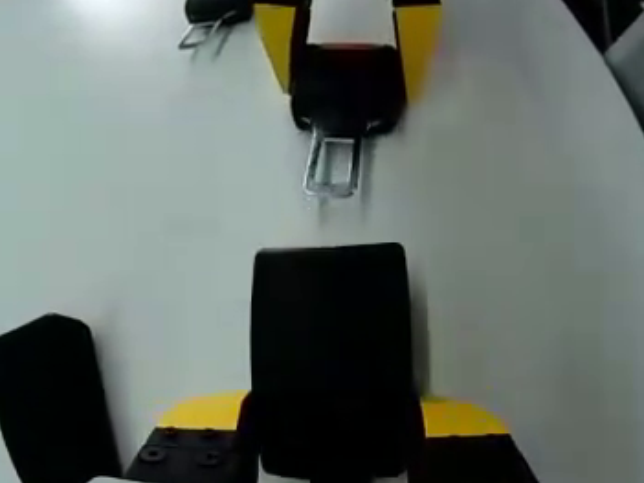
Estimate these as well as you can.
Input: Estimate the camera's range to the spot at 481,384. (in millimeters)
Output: 128 mm.
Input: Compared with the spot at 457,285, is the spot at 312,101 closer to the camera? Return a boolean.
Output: False
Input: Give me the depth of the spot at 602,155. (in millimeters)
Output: 162 mm.
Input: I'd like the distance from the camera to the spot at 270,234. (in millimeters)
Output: 164 mm.
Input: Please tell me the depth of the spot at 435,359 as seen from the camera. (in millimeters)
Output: 134 mm.
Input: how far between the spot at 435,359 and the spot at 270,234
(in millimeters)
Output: 84 mm.
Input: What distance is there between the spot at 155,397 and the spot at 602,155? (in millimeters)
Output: 240 mm.
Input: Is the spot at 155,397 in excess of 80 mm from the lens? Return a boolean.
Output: True
